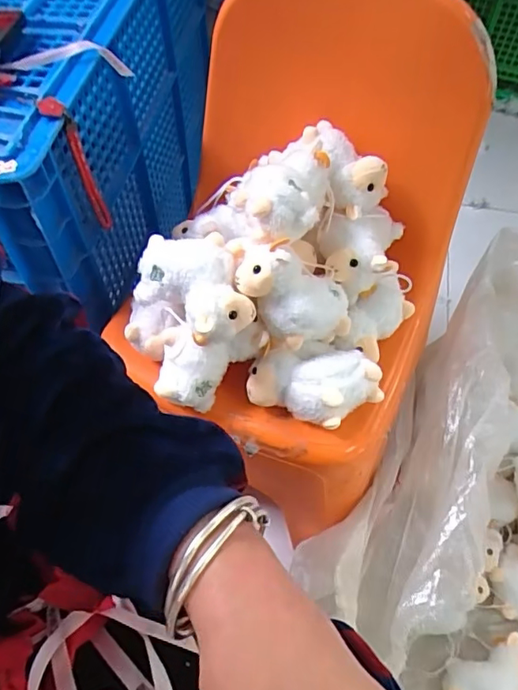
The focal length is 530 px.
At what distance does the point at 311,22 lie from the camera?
606 mm

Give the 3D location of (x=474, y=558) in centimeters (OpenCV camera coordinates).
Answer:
(23.1, 22.9, 57.1)

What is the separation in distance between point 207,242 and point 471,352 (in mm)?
367

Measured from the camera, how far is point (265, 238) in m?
0.479

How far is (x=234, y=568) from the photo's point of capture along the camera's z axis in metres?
0.223

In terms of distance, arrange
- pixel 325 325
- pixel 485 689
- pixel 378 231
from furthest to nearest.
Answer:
pixel 485 689 > pixel 378 231 > pixel 325 325

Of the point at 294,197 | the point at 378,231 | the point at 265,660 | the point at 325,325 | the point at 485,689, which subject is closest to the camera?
the point at 265,660

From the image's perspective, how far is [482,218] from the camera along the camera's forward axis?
1198mm

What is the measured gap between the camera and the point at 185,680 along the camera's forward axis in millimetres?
302

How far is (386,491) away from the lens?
0.630 m

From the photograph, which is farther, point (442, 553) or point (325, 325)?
point (442, 553)

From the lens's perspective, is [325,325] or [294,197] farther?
[325,325]

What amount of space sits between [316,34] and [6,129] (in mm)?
399

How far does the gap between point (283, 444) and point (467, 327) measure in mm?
333

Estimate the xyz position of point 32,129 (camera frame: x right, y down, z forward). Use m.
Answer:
(-0.198, -0.188, 0.467)

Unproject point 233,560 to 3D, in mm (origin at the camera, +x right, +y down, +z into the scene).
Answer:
(-11, 91, 226)

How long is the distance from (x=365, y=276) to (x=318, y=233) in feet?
0.265

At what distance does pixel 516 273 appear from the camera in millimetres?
801

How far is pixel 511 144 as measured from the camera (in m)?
1.326

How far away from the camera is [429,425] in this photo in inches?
26.13

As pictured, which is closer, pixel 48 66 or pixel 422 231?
pixel 48 66

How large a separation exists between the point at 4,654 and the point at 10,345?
0.162m

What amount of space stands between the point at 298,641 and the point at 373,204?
0.447 metres
